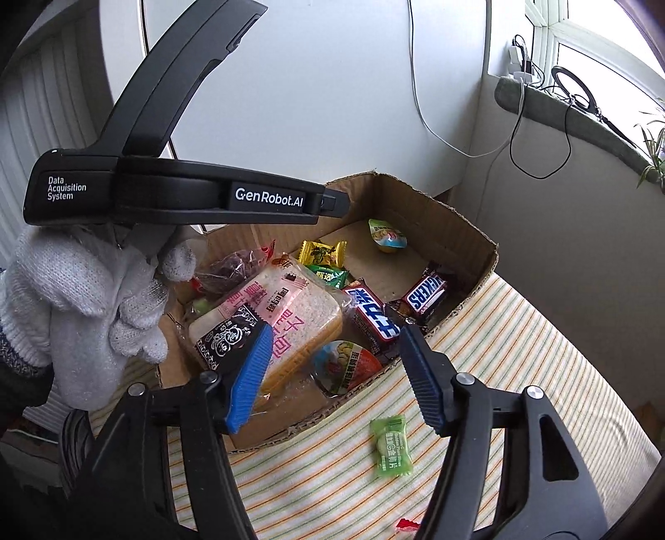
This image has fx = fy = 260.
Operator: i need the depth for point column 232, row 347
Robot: Roughly 145 millimeters from the viewpoint.
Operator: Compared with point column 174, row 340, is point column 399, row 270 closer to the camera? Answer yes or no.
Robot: No.
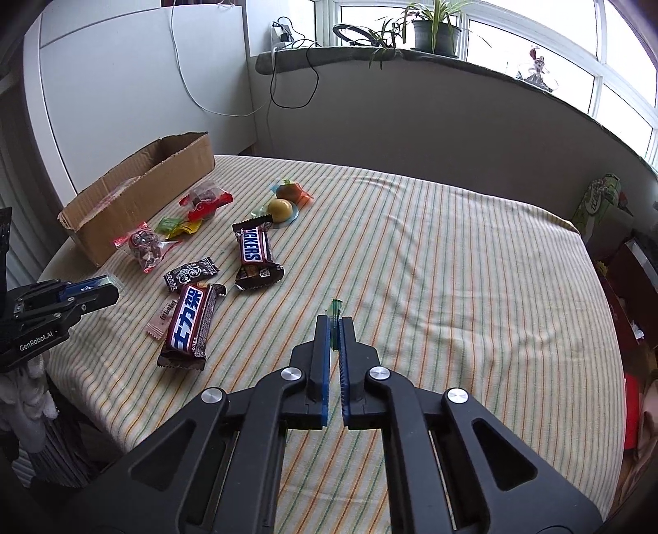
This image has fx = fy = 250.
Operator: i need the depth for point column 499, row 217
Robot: Roughly 260 millimeters from the viewpoint.
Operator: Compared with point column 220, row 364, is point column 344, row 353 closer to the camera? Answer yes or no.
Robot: Yes.
